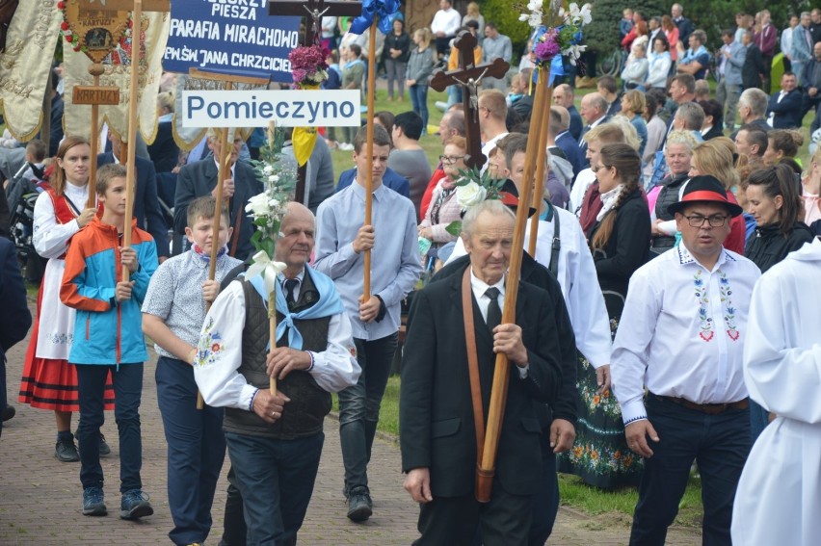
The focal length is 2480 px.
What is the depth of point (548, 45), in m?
10.353
